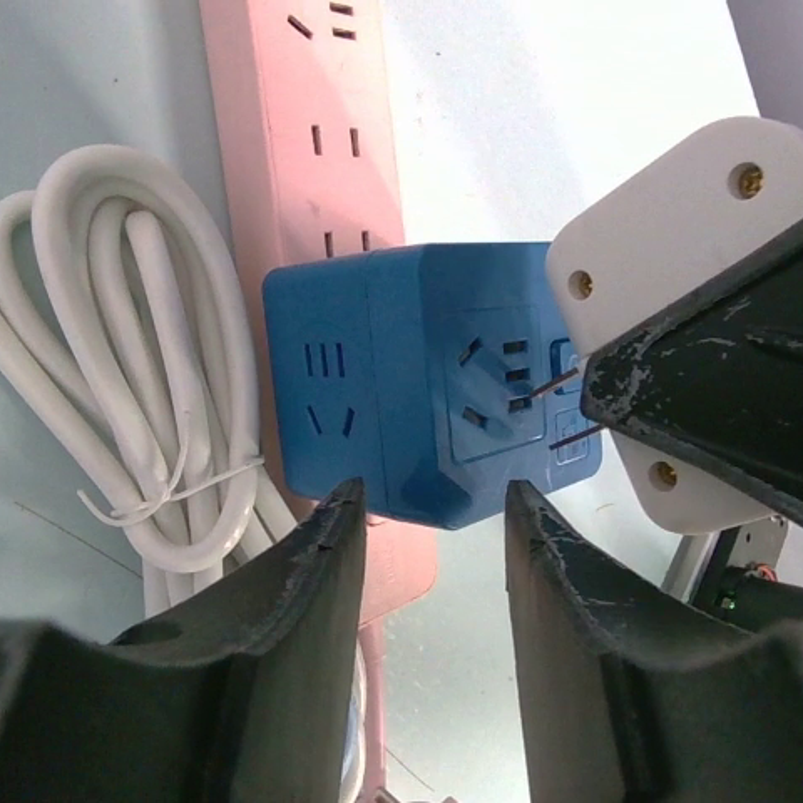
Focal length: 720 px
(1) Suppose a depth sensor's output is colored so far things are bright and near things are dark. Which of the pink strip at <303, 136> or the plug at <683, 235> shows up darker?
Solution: The plug.
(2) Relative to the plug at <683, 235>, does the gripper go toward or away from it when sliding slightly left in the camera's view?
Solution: Away from.
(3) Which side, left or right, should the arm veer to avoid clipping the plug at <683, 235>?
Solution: Left.
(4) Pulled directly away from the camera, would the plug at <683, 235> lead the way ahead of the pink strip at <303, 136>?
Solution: No.
